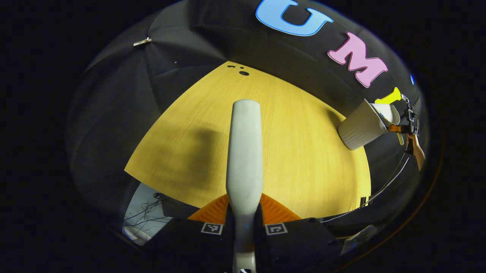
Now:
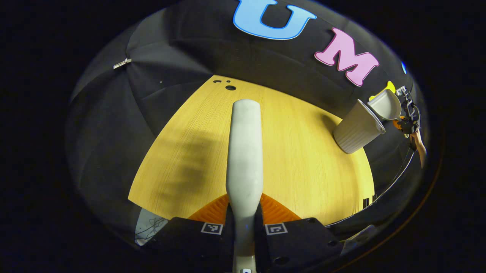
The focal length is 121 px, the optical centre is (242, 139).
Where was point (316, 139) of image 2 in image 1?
[321, 130]
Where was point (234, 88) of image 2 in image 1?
[247, 74]
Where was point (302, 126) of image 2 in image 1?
[309, 117]
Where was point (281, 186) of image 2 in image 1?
[288, 168]
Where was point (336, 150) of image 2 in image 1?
[339, 146]
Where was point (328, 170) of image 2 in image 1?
[331, 160]
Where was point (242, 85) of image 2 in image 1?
[255, 72]
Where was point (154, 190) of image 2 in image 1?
[155, 160]
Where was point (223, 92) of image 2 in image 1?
[236, 77]
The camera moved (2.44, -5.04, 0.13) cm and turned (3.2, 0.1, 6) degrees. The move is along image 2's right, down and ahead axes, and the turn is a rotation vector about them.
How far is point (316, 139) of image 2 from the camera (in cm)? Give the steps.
Match in image 1: (321, 130)
Lens distortion: too large to triangulate
Estimated depth ≈ 41.7 cm
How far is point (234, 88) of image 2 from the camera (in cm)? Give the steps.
Match in image 1: (247, 74)
Lens distortion: too large to triangulate
Estimated depth ≈ 51.7 cm
